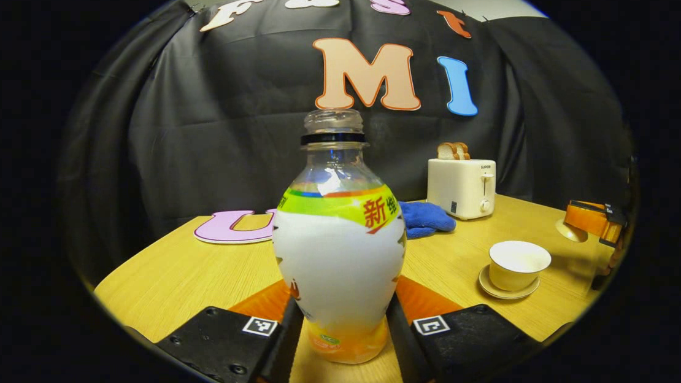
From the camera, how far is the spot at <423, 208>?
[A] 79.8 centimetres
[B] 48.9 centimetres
B
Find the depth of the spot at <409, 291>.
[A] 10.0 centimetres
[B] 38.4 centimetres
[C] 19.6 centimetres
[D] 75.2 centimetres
A
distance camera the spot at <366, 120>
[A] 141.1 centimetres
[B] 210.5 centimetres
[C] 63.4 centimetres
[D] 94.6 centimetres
C
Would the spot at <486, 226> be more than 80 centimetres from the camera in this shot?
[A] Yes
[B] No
B
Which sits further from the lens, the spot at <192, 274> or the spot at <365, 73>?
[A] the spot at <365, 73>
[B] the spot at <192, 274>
A
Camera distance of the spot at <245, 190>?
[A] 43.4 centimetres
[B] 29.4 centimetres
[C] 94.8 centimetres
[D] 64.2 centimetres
D
